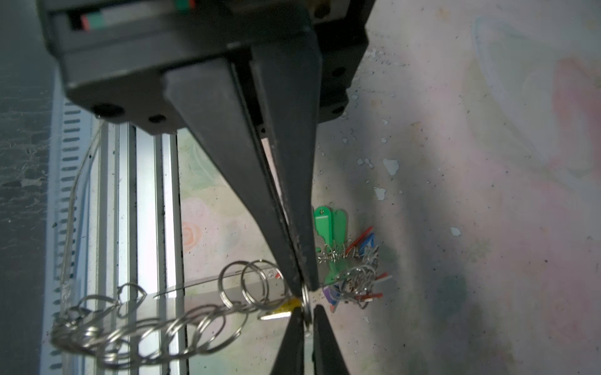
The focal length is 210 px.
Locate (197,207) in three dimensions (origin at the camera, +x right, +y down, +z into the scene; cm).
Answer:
(-12.1, 1.3, 23.6)

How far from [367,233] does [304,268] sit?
0.527 ft

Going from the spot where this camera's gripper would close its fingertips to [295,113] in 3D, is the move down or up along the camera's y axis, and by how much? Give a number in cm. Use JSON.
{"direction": "up", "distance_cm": 7.4}

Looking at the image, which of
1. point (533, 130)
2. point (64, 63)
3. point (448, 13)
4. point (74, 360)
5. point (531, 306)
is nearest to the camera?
point (64, 63)

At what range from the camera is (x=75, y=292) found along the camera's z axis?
0.701 ft

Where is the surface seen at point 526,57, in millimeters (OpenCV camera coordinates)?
(303, -179, 291)

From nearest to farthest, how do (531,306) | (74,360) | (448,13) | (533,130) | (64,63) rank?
(64,63) → (74,360) → (531,306) → (533,130) → (448,13)

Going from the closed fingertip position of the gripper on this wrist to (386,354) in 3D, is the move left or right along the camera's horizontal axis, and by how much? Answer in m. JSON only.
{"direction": "right", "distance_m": 0.083}

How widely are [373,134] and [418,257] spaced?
0.143 m

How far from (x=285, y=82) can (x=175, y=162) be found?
23.5 centimetres

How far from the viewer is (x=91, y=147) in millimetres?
242

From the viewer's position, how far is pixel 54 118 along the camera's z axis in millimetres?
246

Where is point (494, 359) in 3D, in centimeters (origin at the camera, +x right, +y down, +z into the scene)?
(19.7, 16.0, 22.0)

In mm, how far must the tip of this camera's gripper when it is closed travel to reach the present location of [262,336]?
151

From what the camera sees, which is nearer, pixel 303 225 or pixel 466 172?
pixel 303 225

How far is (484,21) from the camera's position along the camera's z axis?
299mm

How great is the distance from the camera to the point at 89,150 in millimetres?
237

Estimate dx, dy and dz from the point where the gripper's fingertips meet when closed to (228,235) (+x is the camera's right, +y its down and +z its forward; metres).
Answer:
(-0.083, -0.009, 0.138)

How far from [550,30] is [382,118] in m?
0.285

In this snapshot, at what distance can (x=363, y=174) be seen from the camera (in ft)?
0.820

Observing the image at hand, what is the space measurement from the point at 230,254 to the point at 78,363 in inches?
6.56

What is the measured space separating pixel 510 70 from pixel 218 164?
0.404m

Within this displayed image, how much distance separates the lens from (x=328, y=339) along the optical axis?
2.88 inches

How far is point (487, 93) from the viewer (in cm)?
27.8

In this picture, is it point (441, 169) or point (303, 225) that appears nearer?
point (303, 225)

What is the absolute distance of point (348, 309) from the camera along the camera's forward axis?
0.222 meters

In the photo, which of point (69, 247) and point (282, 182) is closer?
point (282, 182)
